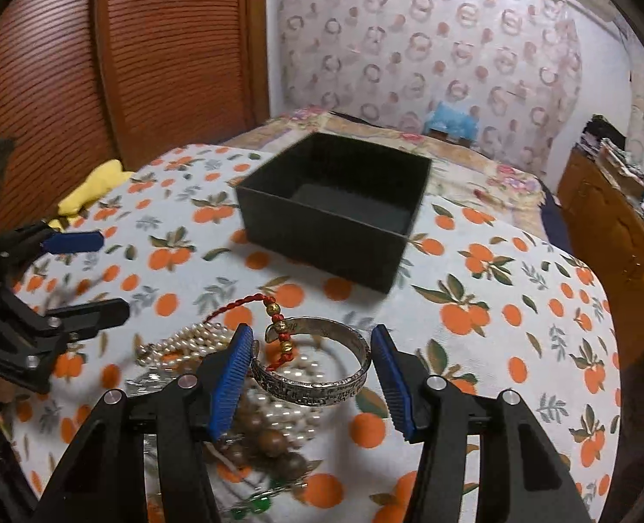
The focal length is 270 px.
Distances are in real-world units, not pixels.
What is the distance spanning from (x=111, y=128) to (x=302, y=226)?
88.9cm

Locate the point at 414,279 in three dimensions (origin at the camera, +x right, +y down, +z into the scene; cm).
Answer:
(7.3, 1.4, 20.0)

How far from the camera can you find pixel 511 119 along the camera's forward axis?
4.326ft

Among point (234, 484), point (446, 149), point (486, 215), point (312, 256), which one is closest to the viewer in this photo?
point (234, 484)

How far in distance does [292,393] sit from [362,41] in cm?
214.3

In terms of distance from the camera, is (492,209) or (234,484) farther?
(492,209)

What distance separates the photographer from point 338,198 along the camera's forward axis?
271mm

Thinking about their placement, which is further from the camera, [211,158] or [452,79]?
[452,79]

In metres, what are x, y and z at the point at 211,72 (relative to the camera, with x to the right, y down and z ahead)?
(-0.458, -0.802, 0.843)

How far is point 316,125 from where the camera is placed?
1.199 m

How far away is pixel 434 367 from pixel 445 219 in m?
0.161

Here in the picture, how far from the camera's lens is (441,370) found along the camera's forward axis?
0.149 metres

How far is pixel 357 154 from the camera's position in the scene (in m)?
0.250

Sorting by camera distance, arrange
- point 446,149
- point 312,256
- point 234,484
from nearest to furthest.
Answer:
point 234,484
point 312,256
point 446,149

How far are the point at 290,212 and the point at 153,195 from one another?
0.230 meters

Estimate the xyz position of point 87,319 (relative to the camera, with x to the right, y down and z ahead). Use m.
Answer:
(-0.123, 0.030, 0.097)

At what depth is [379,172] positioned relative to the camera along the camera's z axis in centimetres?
25.1

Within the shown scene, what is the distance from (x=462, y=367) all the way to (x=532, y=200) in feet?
3.816

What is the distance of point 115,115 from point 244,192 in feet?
2.700

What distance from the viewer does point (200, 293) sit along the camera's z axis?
18.6cm

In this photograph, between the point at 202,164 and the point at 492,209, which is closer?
the point at 202,164

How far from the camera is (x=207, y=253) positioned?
8.46 inches

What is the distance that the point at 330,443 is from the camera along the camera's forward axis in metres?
0.120
